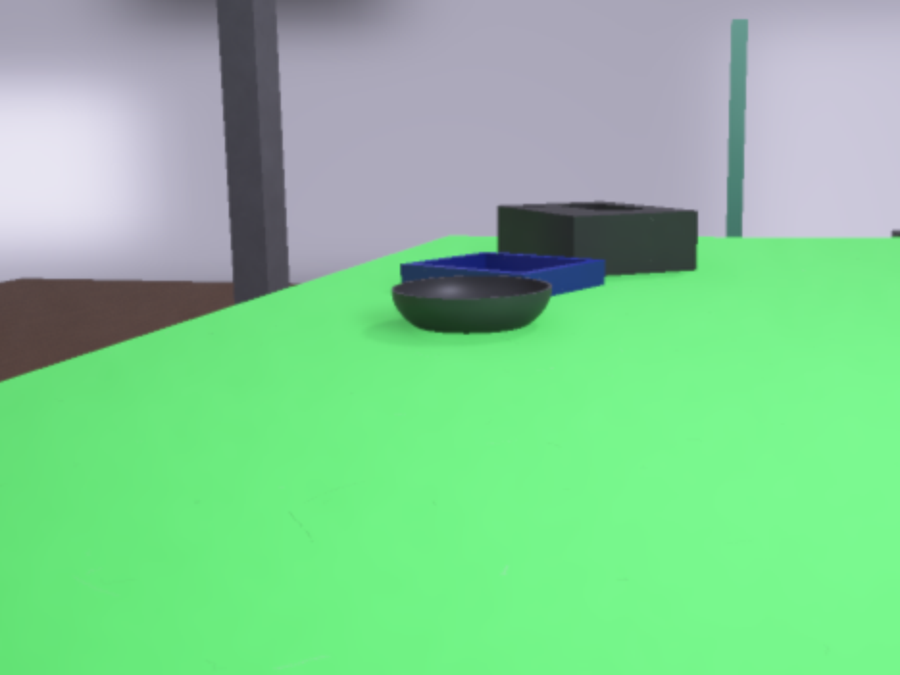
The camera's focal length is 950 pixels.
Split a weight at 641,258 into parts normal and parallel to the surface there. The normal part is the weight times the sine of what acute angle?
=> Around 0°
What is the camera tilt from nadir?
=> Around 79°
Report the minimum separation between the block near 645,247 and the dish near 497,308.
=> Around 157 millimetres
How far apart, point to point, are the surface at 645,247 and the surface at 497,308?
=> Around 284 millimetres
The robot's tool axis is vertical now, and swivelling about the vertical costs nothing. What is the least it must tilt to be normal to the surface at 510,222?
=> Around 90°
